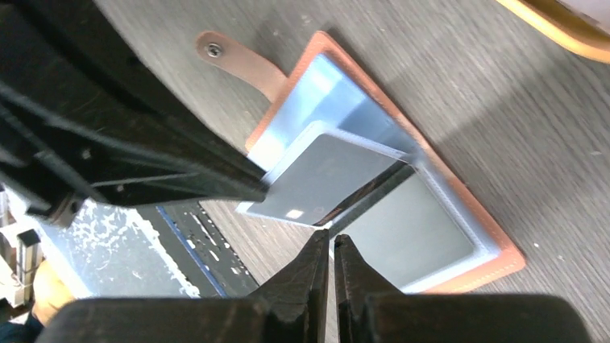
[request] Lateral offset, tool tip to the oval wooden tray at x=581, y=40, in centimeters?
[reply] right: 7.3 centimeters
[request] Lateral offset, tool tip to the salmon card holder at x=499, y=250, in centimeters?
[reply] right: 8.7 centimeters
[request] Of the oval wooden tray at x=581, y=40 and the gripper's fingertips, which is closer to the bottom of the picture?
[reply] the gripper's fingertips
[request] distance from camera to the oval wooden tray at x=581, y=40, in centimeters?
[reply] 9.9 centimeters
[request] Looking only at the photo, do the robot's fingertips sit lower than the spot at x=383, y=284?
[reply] no
